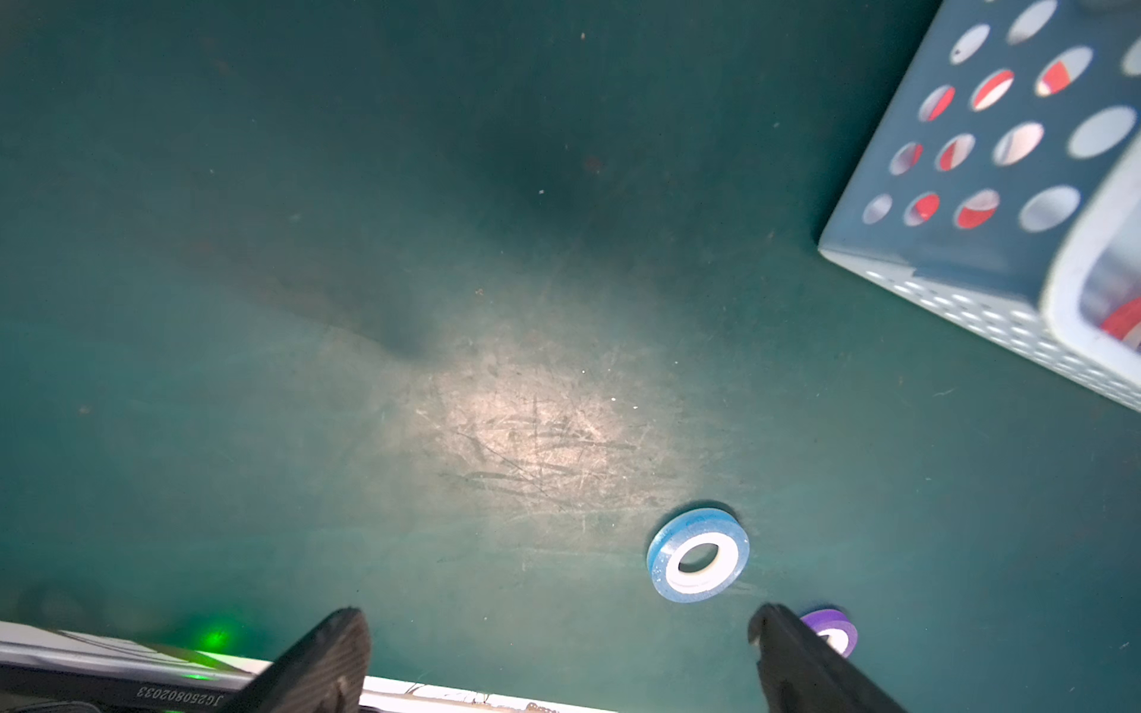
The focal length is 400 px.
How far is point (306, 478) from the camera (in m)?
0.162
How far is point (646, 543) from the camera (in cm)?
20.8
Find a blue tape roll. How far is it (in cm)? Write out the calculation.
Pixel: (707, 526)
Opposite edges: (652, 581), (742, 529)
Span in the image = sqrt((742 - 652)^2 + (581 - 529)^2) = 104 px
True span: about 5.4 cm
Distance from the camera = focal length * true span / span in the image = 400 * 5.4 / 104 = 20.8 cm
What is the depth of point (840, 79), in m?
0.135
